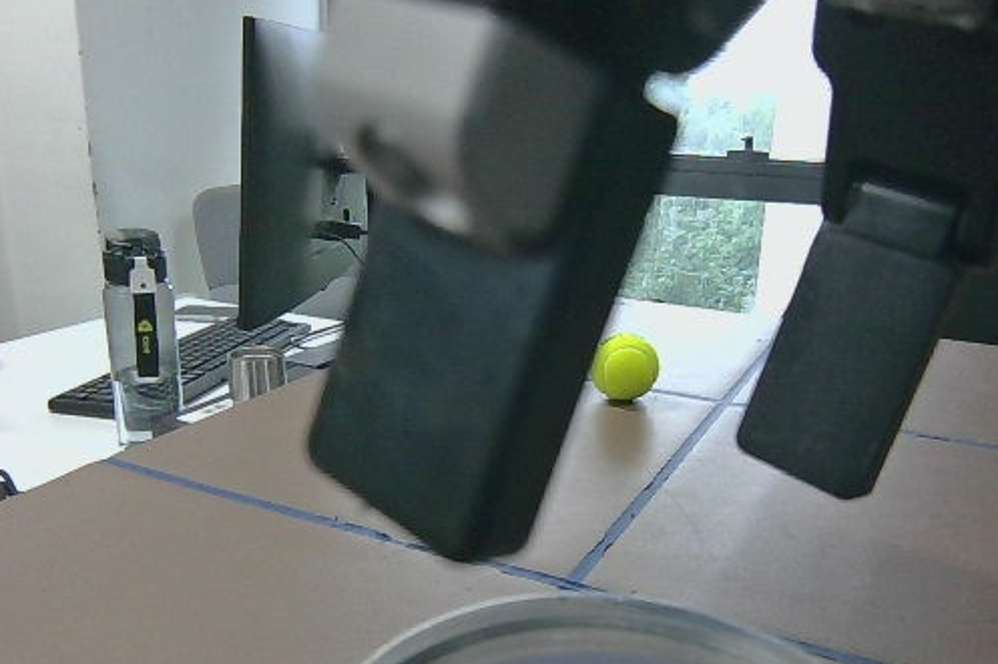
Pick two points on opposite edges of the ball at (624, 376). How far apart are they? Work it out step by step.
Actual span ~ 6.4 cm
Opposite edges: (624, 334), (624, 400)
Span in the image = 400 - 334 = 66 px
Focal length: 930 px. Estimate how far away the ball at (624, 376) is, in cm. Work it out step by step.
Depth = focal length * actual span / span in the image = 930 * 6.4 / 66 = 90.2 cm
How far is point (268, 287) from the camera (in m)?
1.011
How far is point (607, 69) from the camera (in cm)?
9.2
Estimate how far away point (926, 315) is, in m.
0.190
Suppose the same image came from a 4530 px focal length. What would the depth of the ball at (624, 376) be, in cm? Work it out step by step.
Depth = focal length * actual span / span in the image = 4530 * 6.4 / 66 = 439.3 cm
